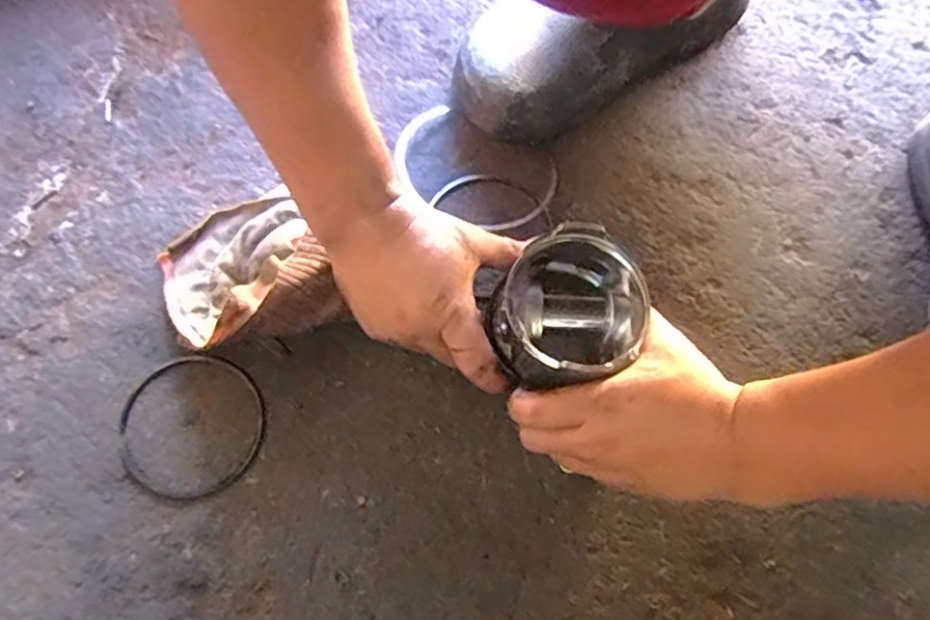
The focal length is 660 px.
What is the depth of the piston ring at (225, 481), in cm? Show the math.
Edges: (117, 429), (267, 429)
Actual size ≈ 10.5 cm
Size in the image = 267 - 117 = 150 px
Depth = focal length * actual size / size in the image = 660 * 10.5 / 150 = 46.2 cm
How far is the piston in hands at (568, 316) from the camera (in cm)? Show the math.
Edges: (565, 222), (564, 388)
Actual size ≈ 10.5 cm
Size in the image = sqrt((565 - 564)^2 + (388 - 222)^2) = 166 px
Depth = focal length * actual size / size in the image = 660 * 10.5 / 166 = 41.7 cm
